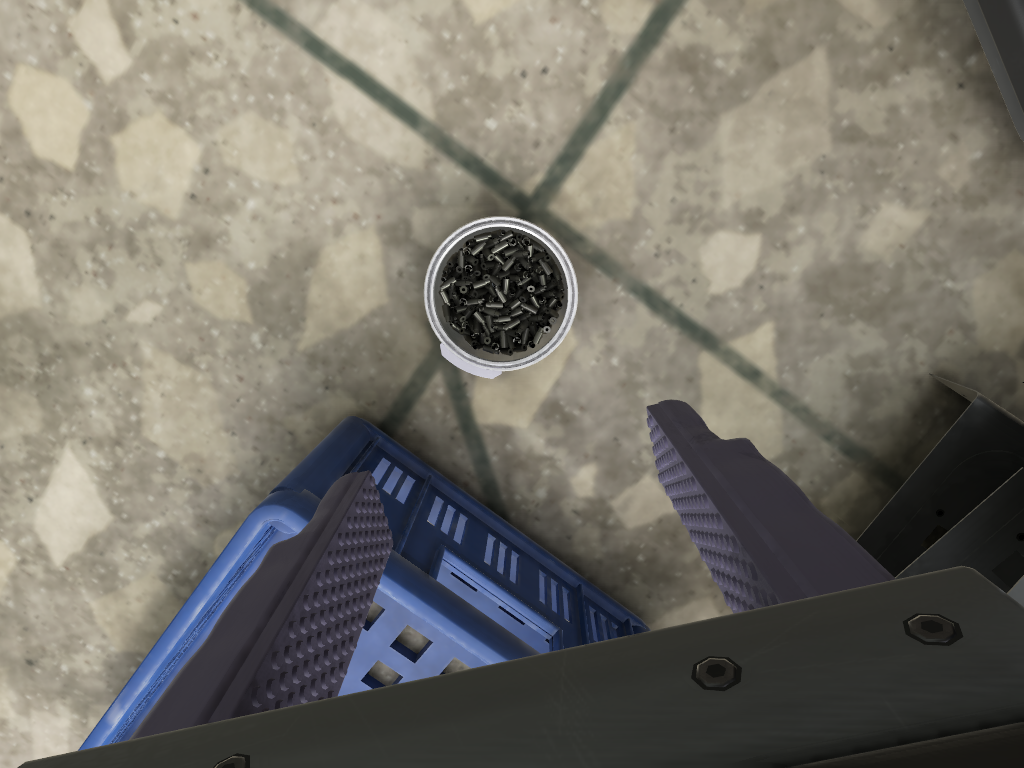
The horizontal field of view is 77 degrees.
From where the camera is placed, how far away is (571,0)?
1.400 ft

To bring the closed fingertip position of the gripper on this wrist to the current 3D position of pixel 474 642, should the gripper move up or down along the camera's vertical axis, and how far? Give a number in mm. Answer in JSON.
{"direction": "down", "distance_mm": 113}

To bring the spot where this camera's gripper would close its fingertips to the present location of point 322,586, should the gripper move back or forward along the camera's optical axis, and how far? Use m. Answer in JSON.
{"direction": "back", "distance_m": 0.050}

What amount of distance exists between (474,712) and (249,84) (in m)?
0.484

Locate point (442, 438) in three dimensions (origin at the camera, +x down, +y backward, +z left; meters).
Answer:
(0.042, -0.502, 0.054)

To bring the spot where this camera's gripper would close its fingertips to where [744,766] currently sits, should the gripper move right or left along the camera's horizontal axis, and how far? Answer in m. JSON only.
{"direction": "right", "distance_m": 0.018}

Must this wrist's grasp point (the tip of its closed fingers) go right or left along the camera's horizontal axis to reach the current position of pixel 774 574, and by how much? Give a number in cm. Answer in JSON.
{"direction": "right", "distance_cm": 3.7}

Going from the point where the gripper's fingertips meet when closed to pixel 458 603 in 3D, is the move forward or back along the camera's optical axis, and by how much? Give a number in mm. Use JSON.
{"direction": "forward", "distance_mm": 181}

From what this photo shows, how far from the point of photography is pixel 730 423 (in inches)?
19.31

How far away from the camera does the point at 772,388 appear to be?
0.483 metres

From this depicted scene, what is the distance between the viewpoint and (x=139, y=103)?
45.2 centimetres

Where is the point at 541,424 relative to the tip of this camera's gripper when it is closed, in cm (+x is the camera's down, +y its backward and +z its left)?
(0.5, -31.2, -2.1)

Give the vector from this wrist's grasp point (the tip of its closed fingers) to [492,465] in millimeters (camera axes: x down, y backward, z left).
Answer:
(37, -322, 16)

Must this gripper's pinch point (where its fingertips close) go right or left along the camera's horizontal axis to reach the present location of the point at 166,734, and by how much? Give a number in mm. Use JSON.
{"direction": "left", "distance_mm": 41}

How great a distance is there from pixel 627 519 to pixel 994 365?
29.0 cm

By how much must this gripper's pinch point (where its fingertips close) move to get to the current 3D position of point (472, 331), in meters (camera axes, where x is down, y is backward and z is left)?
(-0.062, -0.262, 0.028)

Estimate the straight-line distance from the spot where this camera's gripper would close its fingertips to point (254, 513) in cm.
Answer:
20.7

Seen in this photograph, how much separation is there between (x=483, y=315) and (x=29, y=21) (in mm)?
369

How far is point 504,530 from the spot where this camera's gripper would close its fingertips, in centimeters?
32.0

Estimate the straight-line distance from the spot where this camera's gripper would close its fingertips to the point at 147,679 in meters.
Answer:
0.306
